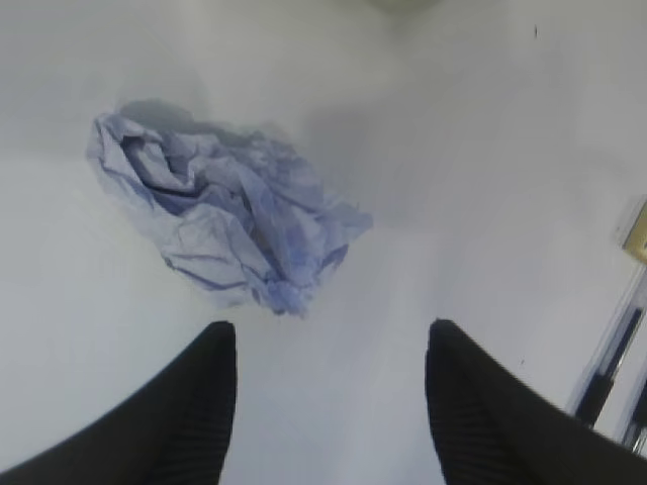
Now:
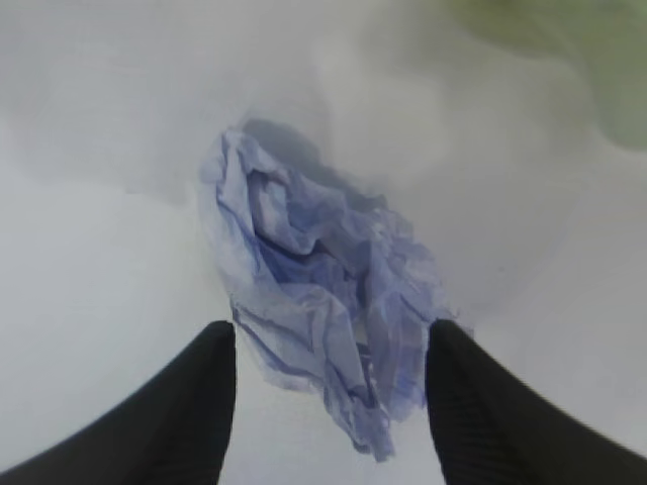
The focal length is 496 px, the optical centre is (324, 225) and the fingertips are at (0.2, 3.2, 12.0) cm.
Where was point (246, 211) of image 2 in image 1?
[130, 170]
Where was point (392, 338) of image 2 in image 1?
[276, 225]
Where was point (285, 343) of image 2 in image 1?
[209, 265]
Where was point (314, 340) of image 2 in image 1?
[225, 252]
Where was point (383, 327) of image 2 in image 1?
[266, 219]
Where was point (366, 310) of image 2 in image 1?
[252, 213]
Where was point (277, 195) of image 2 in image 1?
[154, 152]
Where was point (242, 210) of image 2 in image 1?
[127, 170]
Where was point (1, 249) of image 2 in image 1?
out of view
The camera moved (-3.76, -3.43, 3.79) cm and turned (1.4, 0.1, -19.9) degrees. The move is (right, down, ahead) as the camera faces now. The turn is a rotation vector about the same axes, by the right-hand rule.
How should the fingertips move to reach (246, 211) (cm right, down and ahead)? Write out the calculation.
In image 1: (130, 170)
Lens distortion: small
Without the rotation = (130, 170) rotated by (-1.4, -0.1, 19.9) degrees = (158, 119)
Shift in y = 119 − 211 = -92 px
Pixels from centre = 119 − 225 = -106 px
Depth = (focal length × move down − pixels from centre × move ahead) ÷ shift = (496 × (-3.43) − (-106) × 3.79) ÷ (-92) = (-1701.28 − (-401.74)) ÷ (-92) = -1299.54 ÷ (-92) = 14.1 cm
Right of the camera = (x − centre x) × depth ÷ focal length = (246 − 324) × 14.1 ÷ 496 = -2.2 cm
Down from the camera = (y − centre y) × depth ÷ focal length = (211 − 225) × 14.1 ÷ 496 = -0.4 cm
From the fingertips = (right, down, depth) − fingertips = (-2.2, -0.4, 14.1) − (0.2, 3.2, 12.0) = (-2.4, -3.6, 2.1) cm
Between the fingers? no
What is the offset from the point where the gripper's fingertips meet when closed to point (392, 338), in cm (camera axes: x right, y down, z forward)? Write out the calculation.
In image 1: (276, 225)
Lens distortion: small
Without the rotation = (276, 225) rotated by (-1.4, -0.1, 19.9) degrees = (276, 220)
Shift in y = 220 − 338 = -118 px
Pixels from centre = 220 − 225 = -5 px
Depth = (focal length × move down − pixels from centre × move ahead) ÷ shift = (496 × (-3.43) − (-5) × 3.79) ÷ (-118) = (-1701.28 − (-18.95)) ÷ (-118) = -1682.33 ÷ (-118) = 14.3 cm
Right of the camera = (x − centre x) × depth ÷ focal length = (392 − 324) × 14.3 ÷ 496 = 2.0 cm
Down from the camera = (y − centre y) × depth ÷ focal length = (338 − 225) × 14.3 ÷ 496 = 3.3 cm
From the fingertips = (right, down, depth) − fingertips = (2.0, 3.3, 14.3) − (0.2, 3.2, 12.0) = (1.8, 0.1, 2.3) cm
Between the fingers? no
